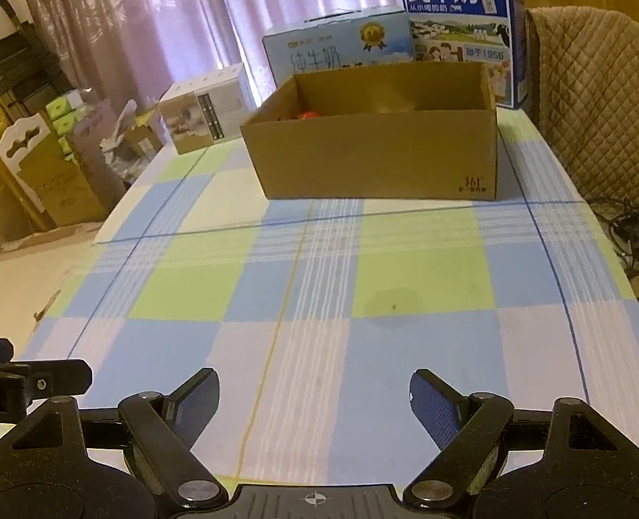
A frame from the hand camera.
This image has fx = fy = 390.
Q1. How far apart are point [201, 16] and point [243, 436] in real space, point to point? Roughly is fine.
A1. about 67 inches

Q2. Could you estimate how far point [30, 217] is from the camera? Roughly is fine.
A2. about 52 inches

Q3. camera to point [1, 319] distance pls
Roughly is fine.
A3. about 41 inches

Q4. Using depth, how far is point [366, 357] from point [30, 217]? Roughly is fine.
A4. about 63 inches

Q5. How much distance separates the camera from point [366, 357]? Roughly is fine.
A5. about 14 inches

